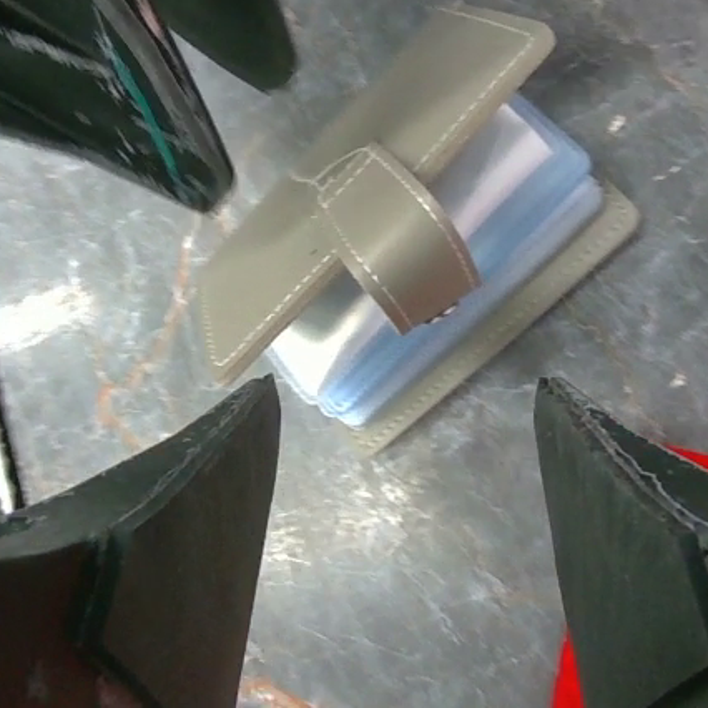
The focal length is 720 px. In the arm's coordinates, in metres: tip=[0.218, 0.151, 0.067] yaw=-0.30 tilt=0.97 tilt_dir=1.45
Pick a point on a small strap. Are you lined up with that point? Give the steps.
Small strap: pixel (399, 246)
Where the gripper would land if lowered straight down: (462, 382)
Error right in the picture ≈ 0.002 m
Error up in the picture ≈ 0.029 m
Picture right, in the arm's axes = (cos(yaw), sin(yaw)) = (cos(-0.30), sin(-0.30)) = (0.955, -0.296)
Picture up, in the arm's axes = (-sin(yaw), cos(yaw)) = (0.296, 0.955)
Move = error right × picture right + error up × picture up = 0.002 × (0.955, -0.296) + 0.029 × (0.296, 0.955) = (0.010, 0.027) m
New position = tip + move = (0.218, 0.151) + (0.010, 0.027) = (0.228, 0.178) m
Length of the move = √(0.010² + 0.027²) = 0.029 m
Lined up (within 0.02 m)? 0.029 ≥ 0.02, so no
